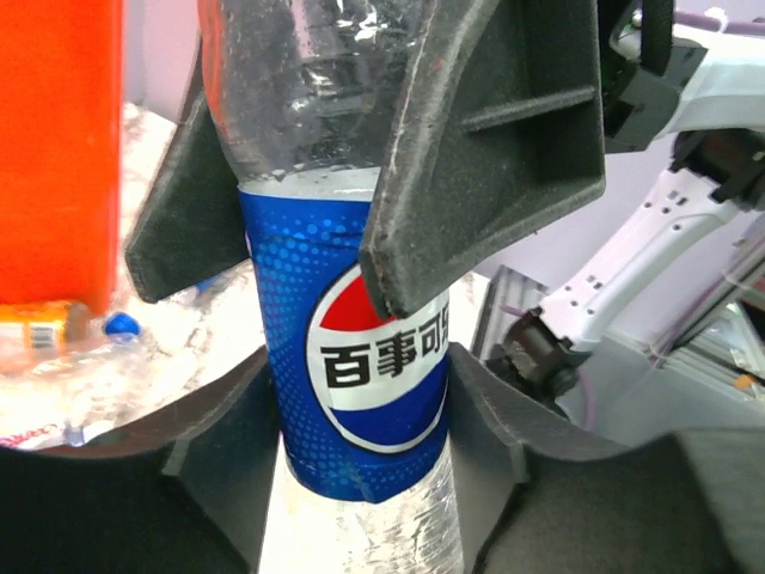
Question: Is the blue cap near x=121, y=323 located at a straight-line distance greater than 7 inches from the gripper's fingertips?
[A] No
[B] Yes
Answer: B

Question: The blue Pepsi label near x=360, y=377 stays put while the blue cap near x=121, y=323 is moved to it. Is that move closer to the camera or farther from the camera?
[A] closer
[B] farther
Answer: A

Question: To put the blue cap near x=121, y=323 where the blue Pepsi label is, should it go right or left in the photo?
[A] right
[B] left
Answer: A

